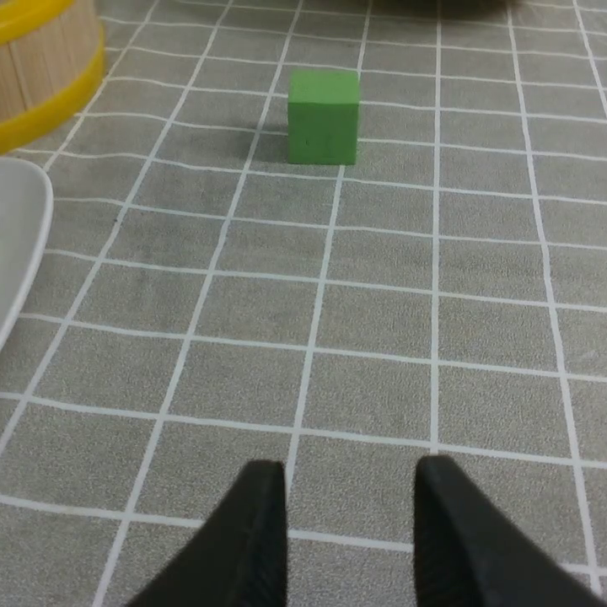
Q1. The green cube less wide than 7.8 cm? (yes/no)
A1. yes

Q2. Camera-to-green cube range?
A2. approx. 34.9 cm

